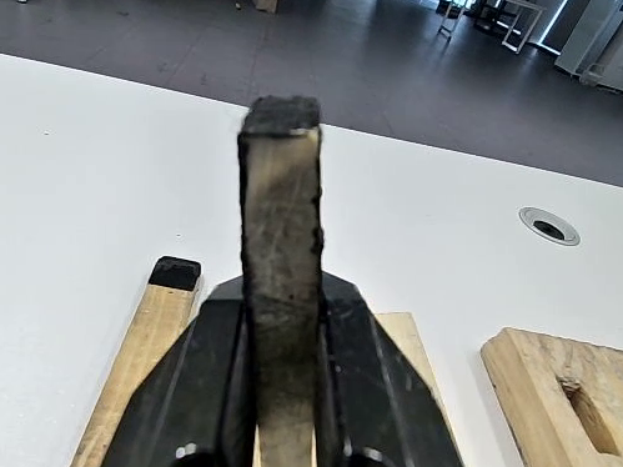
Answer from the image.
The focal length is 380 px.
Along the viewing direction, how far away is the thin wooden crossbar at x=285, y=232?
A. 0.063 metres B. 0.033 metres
A
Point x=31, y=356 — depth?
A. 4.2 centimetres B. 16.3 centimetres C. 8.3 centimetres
B
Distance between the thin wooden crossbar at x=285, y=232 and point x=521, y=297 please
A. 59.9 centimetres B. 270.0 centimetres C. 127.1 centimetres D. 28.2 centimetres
D
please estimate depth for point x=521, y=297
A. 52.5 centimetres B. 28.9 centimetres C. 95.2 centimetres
B
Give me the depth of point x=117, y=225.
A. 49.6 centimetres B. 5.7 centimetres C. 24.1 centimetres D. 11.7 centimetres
C
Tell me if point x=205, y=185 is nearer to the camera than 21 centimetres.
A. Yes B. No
B
